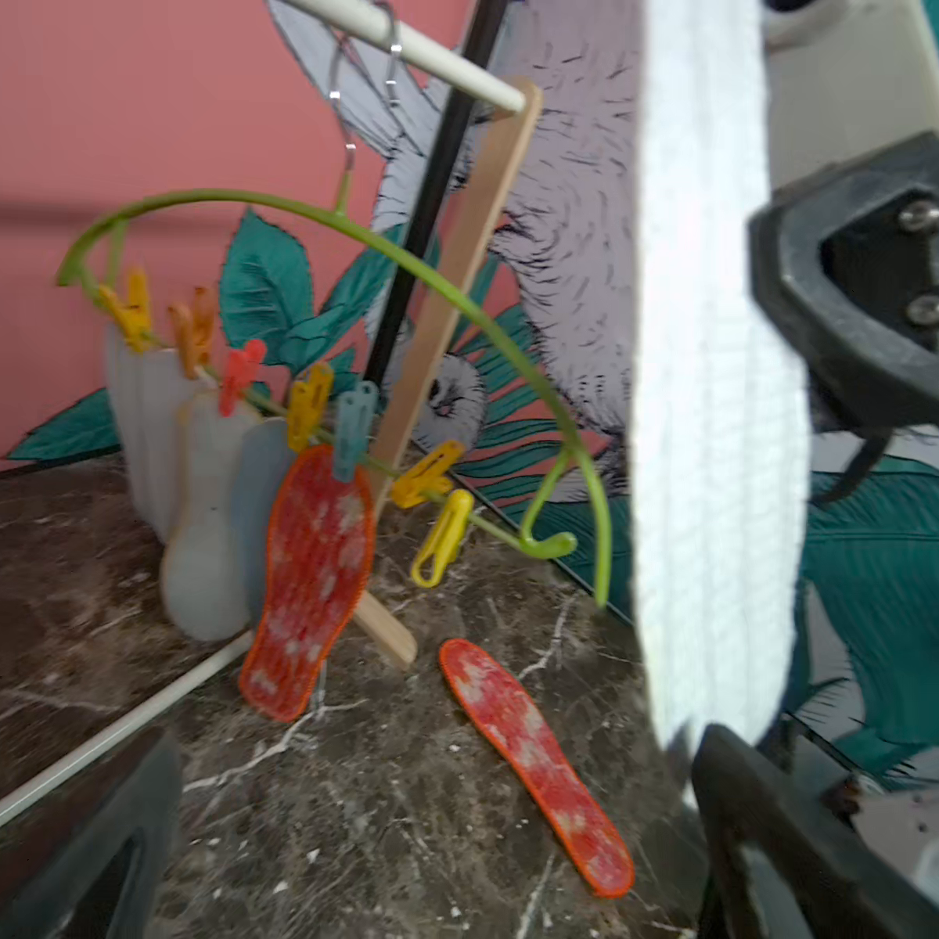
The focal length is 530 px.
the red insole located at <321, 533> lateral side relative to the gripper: left
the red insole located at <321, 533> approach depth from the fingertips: 22.3 centimetres
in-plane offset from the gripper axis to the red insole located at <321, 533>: left 7.1 centimetres, down 11.0 centimetres
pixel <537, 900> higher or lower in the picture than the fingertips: lower
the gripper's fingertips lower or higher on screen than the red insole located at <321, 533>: lower
